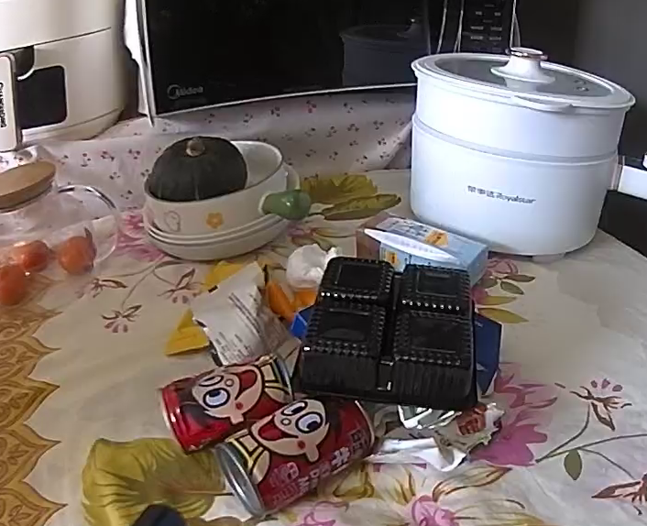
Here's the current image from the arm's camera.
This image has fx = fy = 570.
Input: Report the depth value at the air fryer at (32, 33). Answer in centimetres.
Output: approx. 58.3 cm
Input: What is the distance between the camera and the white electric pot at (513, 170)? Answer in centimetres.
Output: approx. 49.1 cm
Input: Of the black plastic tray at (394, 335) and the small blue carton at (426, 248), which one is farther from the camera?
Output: the small blue carton
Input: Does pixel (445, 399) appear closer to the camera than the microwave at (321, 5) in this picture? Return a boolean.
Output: true
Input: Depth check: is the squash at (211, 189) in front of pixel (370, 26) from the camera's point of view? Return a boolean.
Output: true
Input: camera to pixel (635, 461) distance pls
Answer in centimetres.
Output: approx. 31.5 cm
